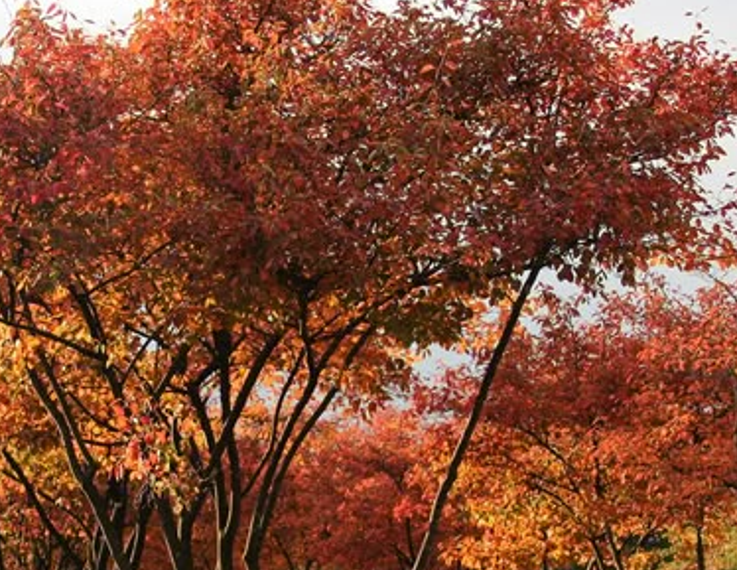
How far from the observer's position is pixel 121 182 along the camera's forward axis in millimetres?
7655

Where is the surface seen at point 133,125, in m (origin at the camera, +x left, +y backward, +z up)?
(1.49, -8.11, 1.01)

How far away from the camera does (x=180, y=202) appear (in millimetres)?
7529

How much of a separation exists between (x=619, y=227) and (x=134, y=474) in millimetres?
3240

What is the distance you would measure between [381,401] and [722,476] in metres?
4.29

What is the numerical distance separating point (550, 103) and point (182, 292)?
265 cm

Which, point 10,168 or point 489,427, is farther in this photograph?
point 489,427

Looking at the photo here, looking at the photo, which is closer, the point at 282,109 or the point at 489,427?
the point at 282,109

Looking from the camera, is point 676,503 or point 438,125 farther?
point 676,503

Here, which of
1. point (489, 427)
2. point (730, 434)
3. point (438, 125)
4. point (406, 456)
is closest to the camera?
point (438, 125)

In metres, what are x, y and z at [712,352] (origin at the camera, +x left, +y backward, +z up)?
(-3.24, -11.80, -0.63)

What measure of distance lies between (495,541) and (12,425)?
8.05 meters

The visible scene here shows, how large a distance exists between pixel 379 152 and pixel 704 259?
275 cm

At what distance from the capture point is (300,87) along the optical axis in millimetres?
7693

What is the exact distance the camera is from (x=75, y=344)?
8.45m

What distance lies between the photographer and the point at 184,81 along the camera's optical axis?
27.2 feet

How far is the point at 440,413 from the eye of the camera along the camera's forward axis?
51.7 feet

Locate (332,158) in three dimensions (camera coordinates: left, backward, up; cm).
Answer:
(22, -772, 76)

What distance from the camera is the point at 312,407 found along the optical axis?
746 inches

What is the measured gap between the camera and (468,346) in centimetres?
1179

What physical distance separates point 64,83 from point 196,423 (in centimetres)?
356

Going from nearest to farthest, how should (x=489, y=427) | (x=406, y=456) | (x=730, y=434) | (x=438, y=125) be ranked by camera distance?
(x=438, y=125), (x=730, y=434), (x=489, y=427), (x=406, y=456)

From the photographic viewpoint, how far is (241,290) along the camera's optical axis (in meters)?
7.32
